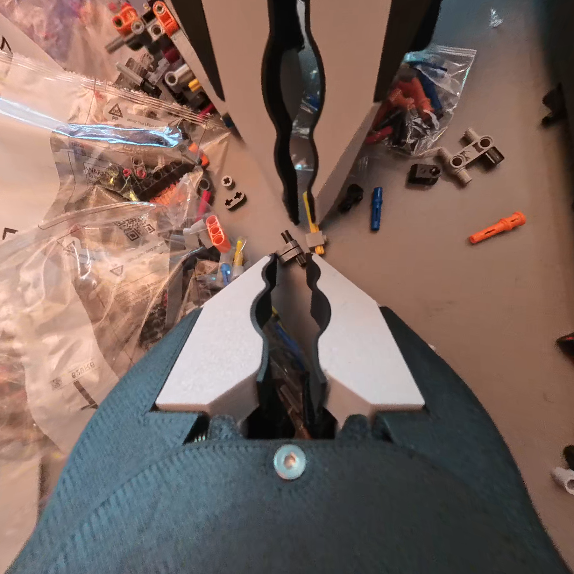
What's the range from the camera to pixel (328, 245) (meters)? Number only.
0.152

From where this photo was taken, how far away is pixel (445, 17) (meters)? Number only.
0.145

How far from the camera would you say pixel (162, 431) is (meters)? Number only.
0.059

How far apart, point to point, are pixel (162, 431) and pixel (118, 157) (meters)? Number only.
0.172

Estimate the true distance between pixel (146, 56) and pixel (445, 17). [meters] Number only.
0.194

Give me the range from the camera to pixel (355, 557). [meters] Number only.
0.039

Is the camera more than 0.093 m away from pixel (527, 160)? Write 1 for yes and 0 for no.
1

